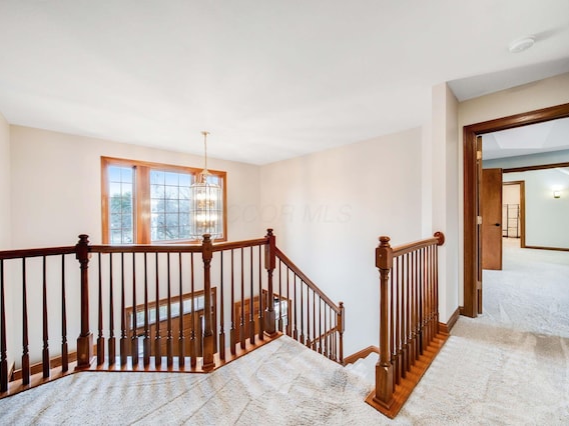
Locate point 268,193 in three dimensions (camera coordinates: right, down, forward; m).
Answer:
(-0.35, -0.45, 5.51)

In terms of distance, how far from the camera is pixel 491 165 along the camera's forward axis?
16.7 ft

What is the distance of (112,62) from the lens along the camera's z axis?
1.83 metres

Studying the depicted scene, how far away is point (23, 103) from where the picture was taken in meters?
2.48

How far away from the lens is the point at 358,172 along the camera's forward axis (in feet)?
12.9

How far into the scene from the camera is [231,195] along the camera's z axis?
518 centimetres

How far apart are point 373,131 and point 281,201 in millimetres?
2437

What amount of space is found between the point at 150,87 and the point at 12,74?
1027 millimetres

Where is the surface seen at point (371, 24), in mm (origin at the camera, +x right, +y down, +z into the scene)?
(545, -1183, 1474)

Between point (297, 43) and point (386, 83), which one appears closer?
point (297, 43)

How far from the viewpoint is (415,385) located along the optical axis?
1.54 meters

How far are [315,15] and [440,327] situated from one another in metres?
2.65

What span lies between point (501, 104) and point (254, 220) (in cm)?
453

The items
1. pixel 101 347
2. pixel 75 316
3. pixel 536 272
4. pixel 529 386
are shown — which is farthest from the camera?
pixel 536 272

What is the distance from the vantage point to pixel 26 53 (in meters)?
1.72

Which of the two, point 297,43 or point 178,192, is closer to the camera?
point 297,43

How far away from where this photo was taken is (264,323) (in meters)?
2.27

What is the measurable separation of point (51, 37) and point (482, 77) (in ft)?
10.8

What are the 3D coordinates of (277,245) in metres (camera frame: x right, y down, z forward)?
(-0.14, 0.75, 5.44)

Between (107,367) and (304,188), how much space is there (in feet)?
12.6

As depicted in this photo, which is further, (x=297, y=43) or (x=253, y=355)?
(x=253, y=355)

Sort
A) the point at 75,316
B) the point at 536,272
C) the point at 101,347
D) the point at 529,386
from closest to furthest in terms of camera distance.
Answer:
the point at 529,386, the point at 101,347, the point at 75,316, the point at 536,272

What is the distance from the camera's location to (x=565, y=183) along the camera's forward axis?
6.08m
